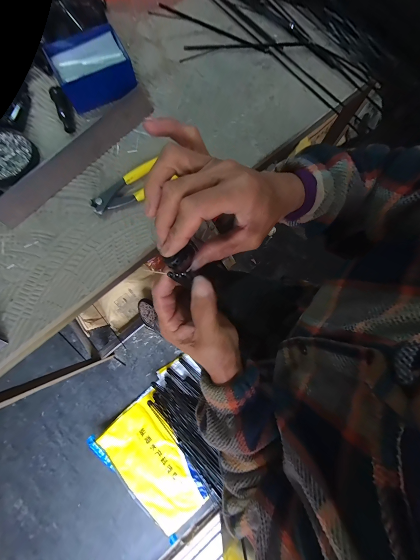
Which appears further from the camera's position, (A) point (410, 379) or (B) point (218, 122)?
(B) point (218, 122)

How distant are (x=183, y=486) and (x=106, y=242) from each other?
1.194 m

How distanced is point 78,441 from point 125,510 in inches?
14.60

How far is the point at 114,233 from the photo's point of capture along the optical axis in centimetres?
31.6

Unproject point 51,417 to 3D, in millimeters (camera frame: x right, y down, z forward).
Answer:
(-753, 652, 1034)

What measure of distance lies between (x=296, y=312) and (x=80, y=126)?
492 millimetres

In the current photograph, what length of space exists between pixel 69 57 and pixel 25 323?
1.320ft

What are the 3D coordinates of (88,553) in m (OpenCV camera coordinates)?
(-0.527, 1.190, 0.945)

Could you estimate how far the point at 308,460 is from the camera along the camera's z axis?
18.3 centimetres

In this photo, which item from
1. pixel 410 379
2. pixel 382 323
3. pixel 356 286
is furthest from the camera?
pixel 356 286

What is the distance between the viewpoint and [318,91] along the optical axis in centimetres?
37.1

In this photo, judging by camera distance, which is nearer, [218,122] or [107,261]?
[107,261]

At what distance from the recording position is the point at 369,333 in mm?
199

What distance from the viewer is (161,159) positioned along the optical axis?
143mm

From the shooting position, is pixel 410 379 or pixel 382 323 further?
pixel 382 323

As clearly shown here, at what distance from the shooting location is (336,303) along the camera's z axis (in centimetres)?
26.5

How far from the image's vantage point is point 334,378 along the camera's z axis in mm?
205

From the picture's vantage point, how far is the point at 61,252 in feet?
1.020

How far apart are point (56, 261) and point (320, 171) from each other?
35.2 cm

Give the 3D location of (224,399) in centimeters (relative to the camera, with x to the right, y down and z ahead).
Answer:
(1.5, 11.9, 21.7)

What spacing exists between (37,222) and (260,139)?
36.3 cm

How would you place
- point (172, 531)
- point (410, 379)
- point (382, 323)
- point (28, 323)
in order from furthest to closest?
point (172, 531) > point (28, 323) > point (382, 323) > point (410, 379)

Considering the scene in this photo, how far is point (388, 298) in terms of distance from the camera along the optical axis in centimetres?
21.3
